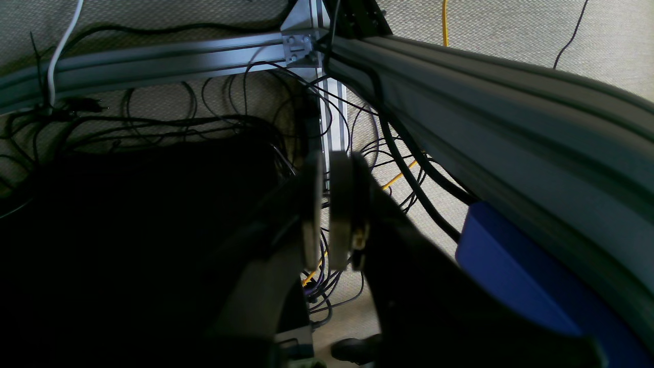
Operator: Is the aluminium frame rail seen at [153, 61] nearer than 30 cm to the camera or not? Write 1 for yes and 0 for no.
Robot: 0
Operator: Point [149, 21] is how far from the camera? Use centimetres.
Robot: 43.0 cm
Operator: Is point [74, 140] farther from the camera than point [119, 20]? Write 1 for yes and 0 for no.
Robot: 1
